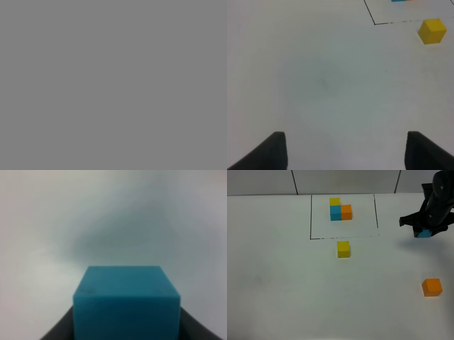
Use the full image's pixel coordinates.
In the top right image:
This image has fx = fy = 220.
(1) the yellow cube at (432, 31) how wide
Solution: My estimate is 6.1 centimeters.
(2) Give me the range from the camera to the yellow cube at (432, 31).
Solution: It's about 45.0 centimeters away.
